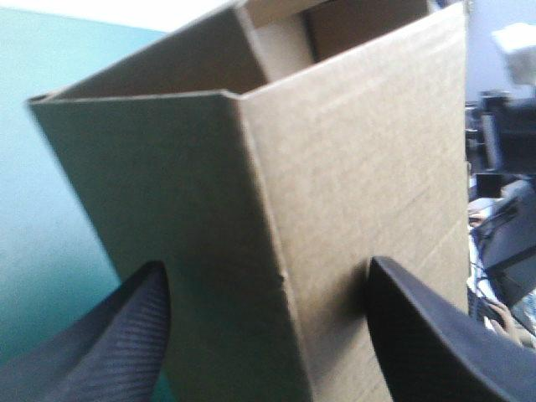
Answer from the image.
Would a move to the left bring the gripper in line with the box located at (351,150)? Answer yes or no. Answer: No.
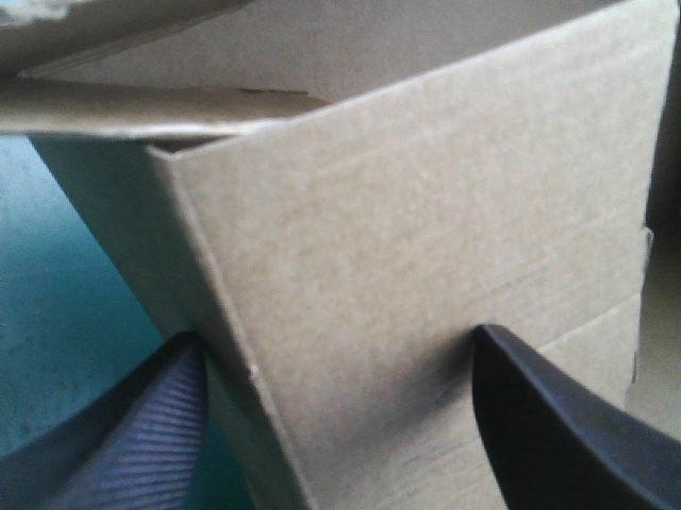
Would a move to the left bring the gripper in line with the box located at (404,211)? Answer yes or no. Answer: No.
